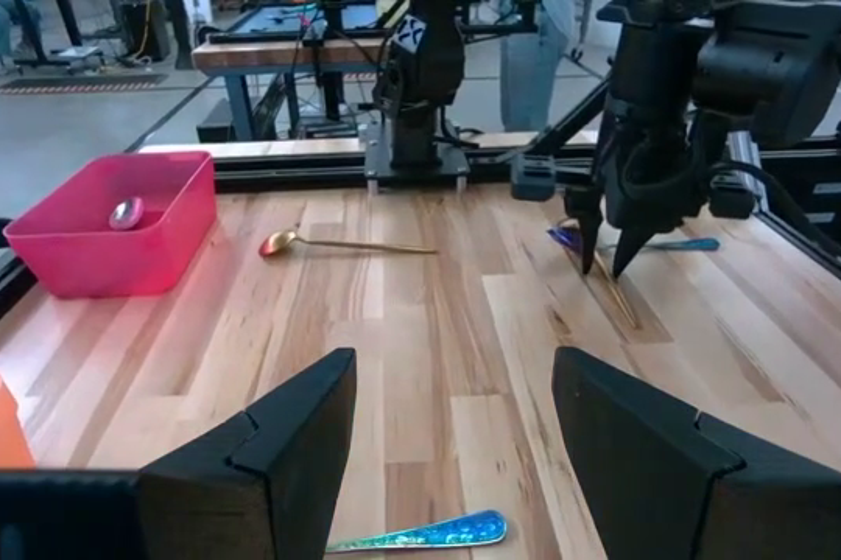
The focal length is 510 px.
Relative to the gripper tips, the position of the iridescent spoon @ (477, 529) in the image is lower.
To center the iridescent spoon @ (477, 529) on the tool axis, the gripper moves 2 centimetres to the right and 15 centimetres down.
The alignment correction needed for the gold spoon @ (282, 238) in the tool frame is 15 centimetres to the left and 7 centimetres down.
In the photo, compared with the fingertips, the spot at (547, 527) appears lower.
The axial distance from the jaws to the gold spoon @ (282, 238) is 40 centimetres.
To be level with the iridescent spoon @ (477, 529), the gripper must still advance 11 centimetres.
